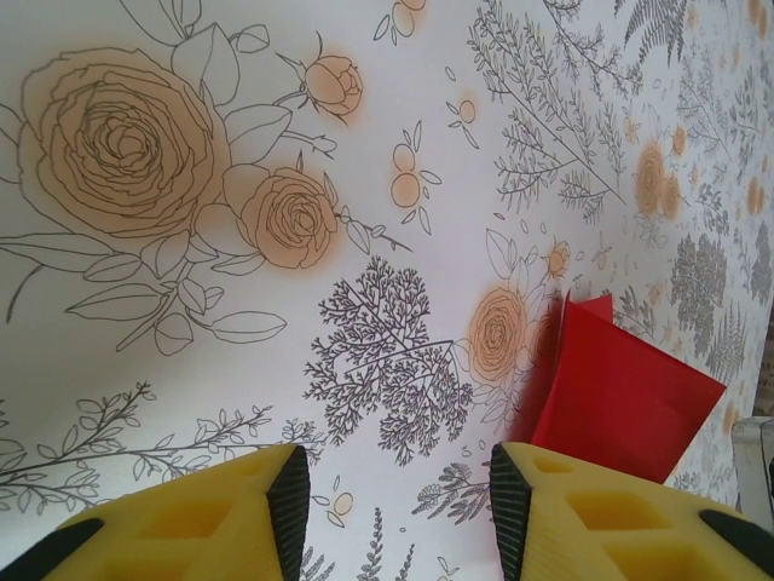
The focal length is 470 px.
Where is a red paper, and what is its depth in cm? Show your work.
Pixel: (627, 406)
Edges: (557, 370), (706, 415)
Size in pixels = sqrt((706 - 557)^2 + (415 - 370)^2) = 156 px
True size: about 6.9 cm
Depth = focal length * true size / size in pixels = 470 * 6.9 / 156 = 20.8 cm
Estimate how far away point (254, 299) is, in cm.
12.2
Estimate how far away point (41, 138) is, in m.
0.089
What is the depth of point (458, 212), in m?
0.172
